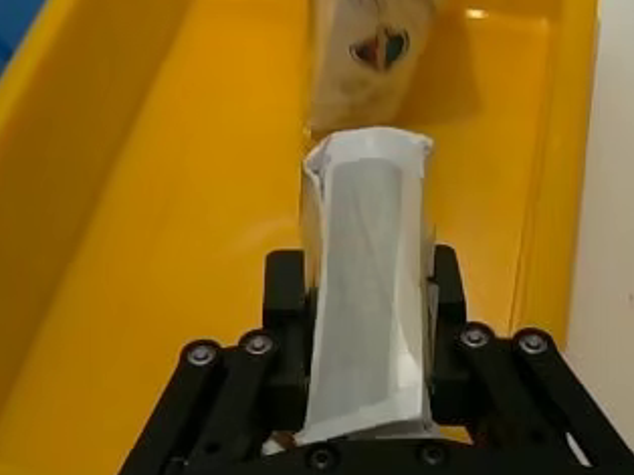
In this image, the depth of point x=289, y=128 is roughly 31 cm.
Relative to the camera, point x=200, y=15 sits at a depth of 34 cm.
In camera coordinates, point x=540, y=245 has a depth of 20 cm.
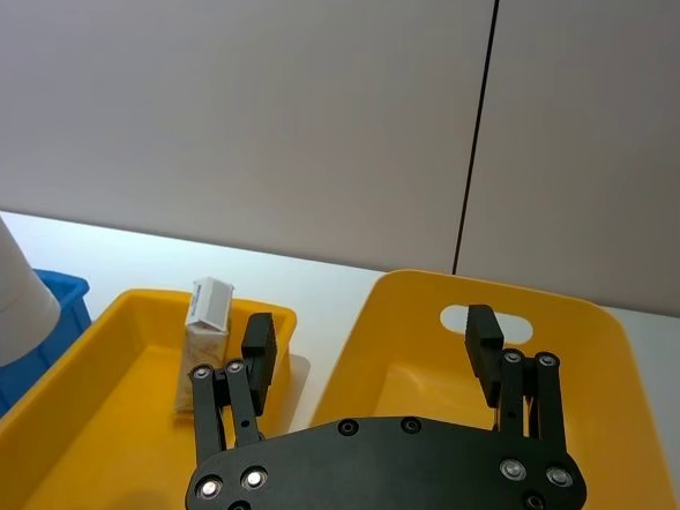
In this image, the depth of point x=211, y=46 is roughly 49 cm.
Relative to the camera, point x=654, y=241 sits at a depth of 49 cm.
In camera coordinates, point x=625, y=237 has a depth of 50 cm.
